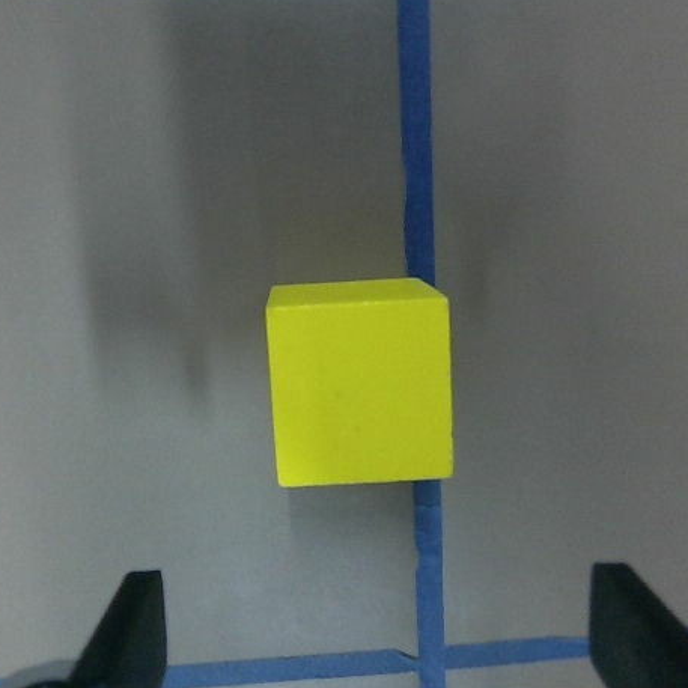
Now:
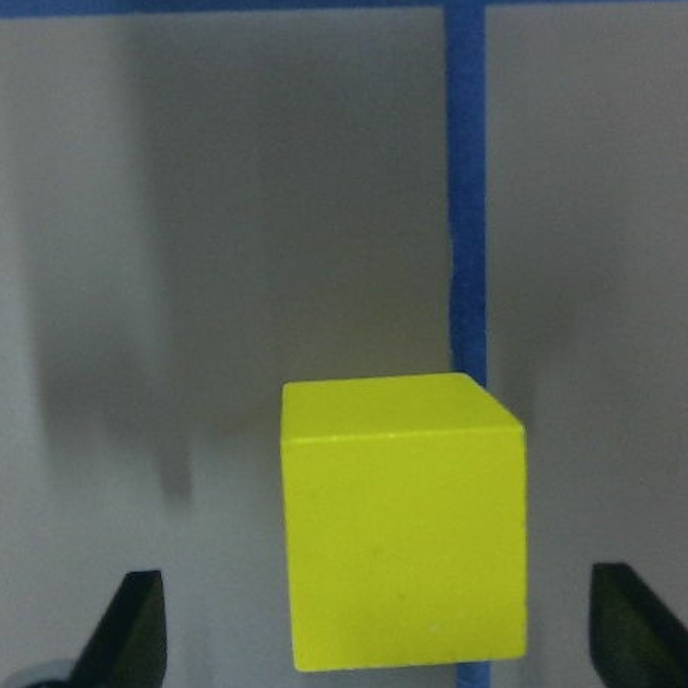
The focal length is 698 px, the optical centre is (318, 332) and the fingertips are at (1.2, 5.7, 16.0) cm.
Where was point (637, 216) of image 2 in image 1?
[553, 148]
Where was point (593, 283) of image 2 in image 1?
[518, 203]
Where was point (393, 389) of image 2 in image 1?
[358, 286]
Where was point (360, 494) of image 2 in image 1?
[325, 348]
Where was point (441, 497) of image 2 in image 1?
[386, 351]
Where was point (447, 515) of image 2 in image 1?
[391, 366]
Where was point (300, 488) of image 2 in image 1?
[280, 344]
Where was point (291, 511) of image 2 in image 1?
[273, 362]
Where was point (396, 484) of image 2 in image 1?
[352, 341]
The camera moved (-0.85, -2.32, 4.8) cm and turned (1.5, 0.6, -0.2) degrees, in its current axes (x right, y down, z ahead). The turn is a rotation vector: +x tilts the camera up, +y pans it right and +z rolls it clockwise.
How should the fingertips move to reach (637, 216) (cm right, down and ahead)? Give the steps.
Match in image 1: (553, 148)
Lens distortion: small
With the camera's turn undone = (553, 148) rotated by (-1.5, -0.6, 0.2) degrees = (544, 169)
Parallax in x = 544 - 637 = -93 px
Pixels from centre = 544 - 318 = 226 px
Depth = (focal length · move right - pixels from centre · move ahead) / parallax = (698 · (-0.85) - 226 · 4.8) / (-93) = (-593.3 - 1084.8) / (-93) = -1678.1 / (-93) = 18.0 cm
Right of the camera = (x - centre x) · depth / focal length = (637 - 318) · 18.0 / 698 = 8.2 cm
Down from the camera = (y - centre y) · depth / focal length = (216 - 332) · 18.0 / 698 = -3.0 cm
Offset = (right, down, depth) - fingertips = (8.2, -3.0, 18.0) - (1.2, 5.7, 16.0) = (7.0, -8.7, 2.0) cm
Would closing now pinch that exact spot? no
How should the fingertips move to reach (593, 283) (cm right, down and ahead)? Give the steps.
Match in image 1: (518, 203)
Lens distortion: small
With the camera's turn undone = (518, 203) rotated by (-1.5, -0.6, 0.2) degrees = (510, 223)
Parallax in x = 510 - 593 = -83 px
Pixels from centre = 510 - 318 = 192 px
Depth = (focal length · move right - pixels from centre · move ahead) / parallax = (698 · (-0.85) - 192 · 4.8) / (-83) = (-593.3 - 921.6) / (-83) = -1514.9 / (-83) = 18.3 cm
Right of the camera = (x - centre x) · depth / focal length = (593 - 318) · 18.3 / 698 = 7.2 cm
Down from the camera = (y - centre y) · depth / focal length = (283 - 332) · 18.3 / 698 = -1.3 cm
Offset = (right, down, depth) - fingertips = (7.2, -1.3, 18.3) - (1.2, 5.7, 16.0) = (6.0, -7.0, 2.3) cm
Would closing now pinch that exact spot? no
